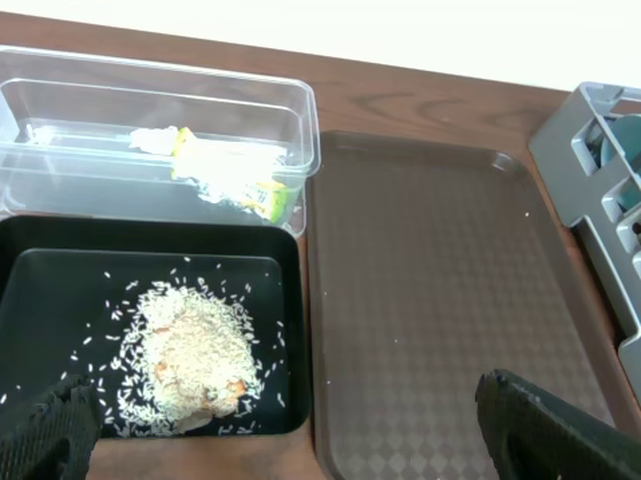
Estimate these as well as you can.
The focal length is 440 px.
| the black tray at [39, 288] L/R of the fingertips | left |
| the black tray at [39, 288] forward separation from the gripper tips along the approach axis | 259 mm |
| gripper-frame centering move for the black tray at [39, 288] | left 221 mm, down 136 mm |
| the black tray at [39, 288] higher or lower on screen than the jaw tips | higher |
